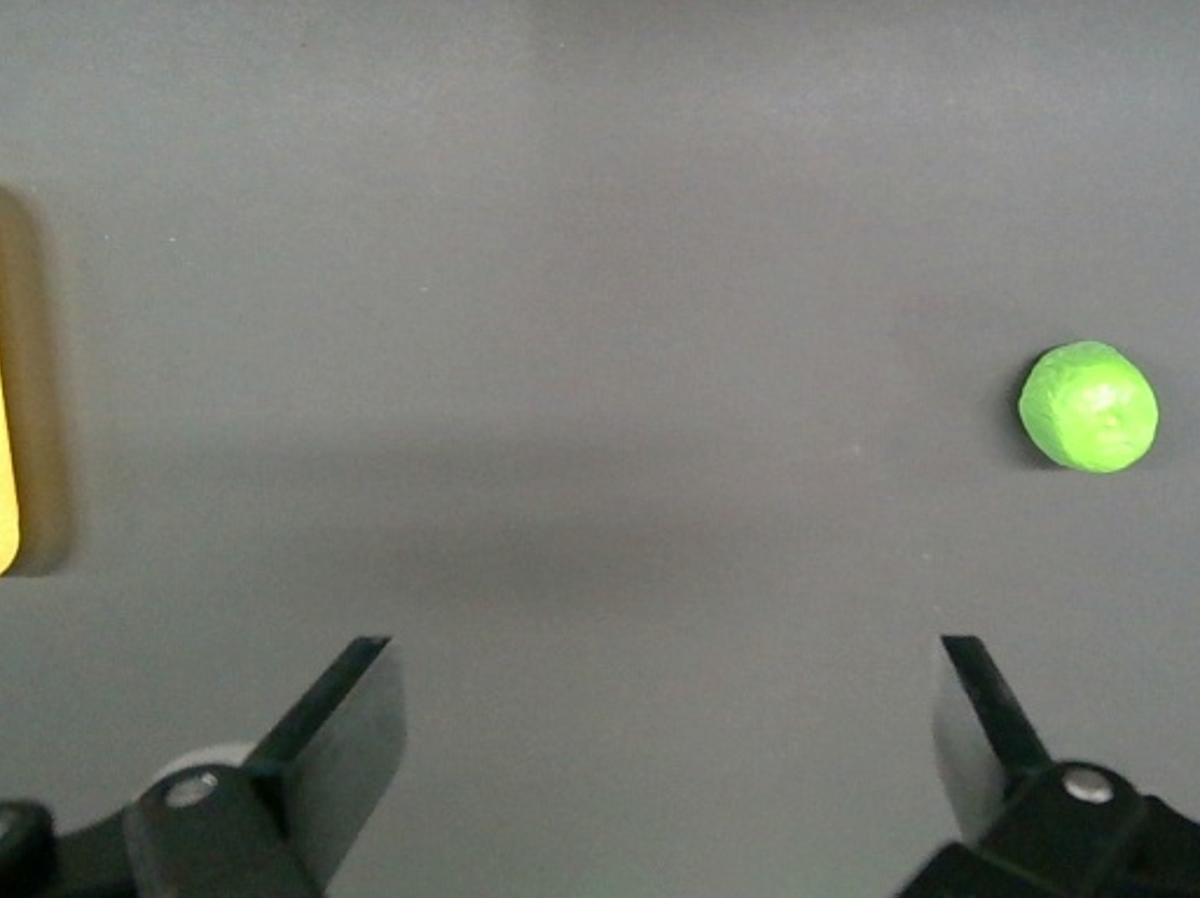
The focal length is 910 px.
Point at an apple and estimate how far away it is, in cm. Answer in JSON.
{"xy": [1091, 408], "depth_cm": 50.2}
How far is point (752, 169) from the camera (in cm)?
55.3
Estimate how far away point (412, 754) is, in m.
0.623
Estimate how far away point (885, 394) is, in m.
0.574
